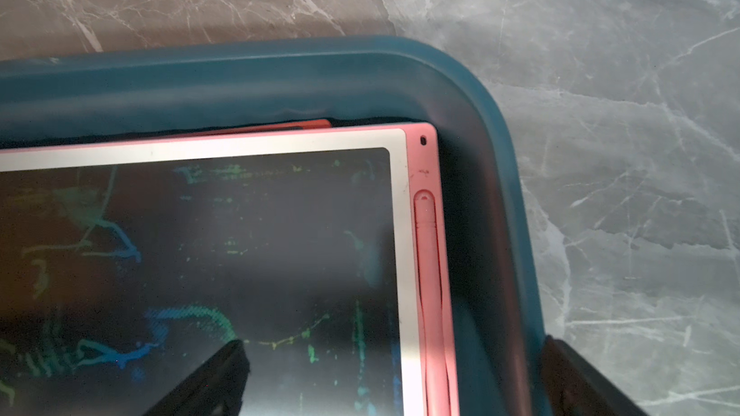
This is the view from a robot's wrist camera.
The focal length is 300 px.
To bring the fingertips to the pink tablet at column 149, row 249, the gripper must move 11.1 cm to the left, 0.2 cm up and 4.6 cm forward.
